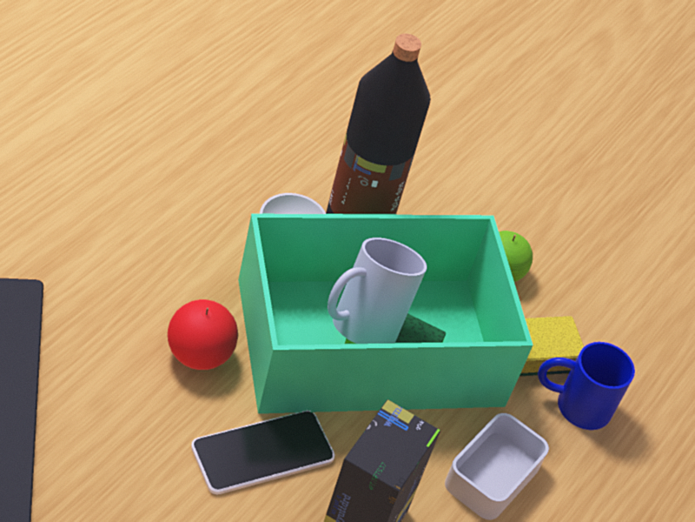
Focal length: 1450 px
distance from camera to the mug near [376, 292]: 1.64 m
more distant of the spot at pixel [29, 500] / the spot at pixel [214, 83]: The spot at pixel [214, 83]
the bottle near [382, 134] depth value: 1.71 m
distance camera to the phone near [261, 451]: 1.62 m
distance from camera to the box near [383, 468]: 1.45 m
